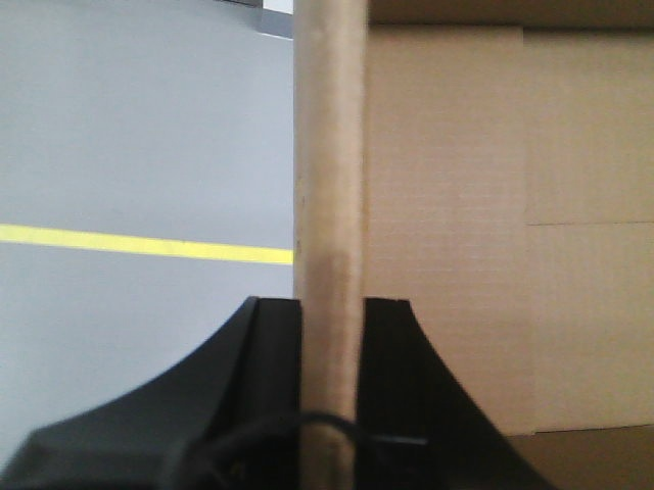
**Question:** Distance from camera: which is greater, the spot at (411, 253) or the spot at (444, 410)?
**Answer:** the spot at (411, 253)

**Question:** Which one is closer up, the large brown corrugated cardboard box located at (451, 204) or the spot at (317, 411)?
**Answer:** the spot at (317, 411)

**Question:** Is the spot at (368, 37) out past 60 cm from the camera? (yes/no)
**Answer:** no

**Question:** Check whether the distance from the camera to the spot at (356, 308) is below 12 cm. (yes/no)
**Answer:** yes

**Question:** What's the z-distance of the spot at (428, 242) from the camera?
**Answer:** 30.5 cm

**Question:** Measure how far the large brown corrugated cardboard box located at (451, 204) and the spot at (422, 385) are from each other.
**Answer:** 23.5 cm

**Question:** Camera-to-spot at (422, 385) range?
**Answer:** 8.4 cm

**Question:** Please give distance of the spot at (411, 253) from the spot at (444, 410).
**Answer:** 23.2 cm

